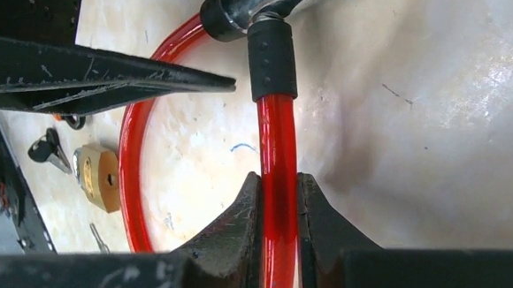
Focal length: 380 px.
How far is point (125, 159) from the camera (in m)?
0.251
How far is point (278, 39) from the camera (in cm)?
12.6
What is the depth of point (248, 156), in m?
0.182
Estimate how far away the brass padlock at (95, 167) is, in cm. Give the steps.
Real size ≈ 4.7 cm
Edges: (95, 144), (96, 205)
Apparent size = sqrt((96 - 95)^2 + (205 - 144)^2) = 61 px
Depth = focal length * real size / apparent size = 380 * 4.7 / 61 = 29.3 cm
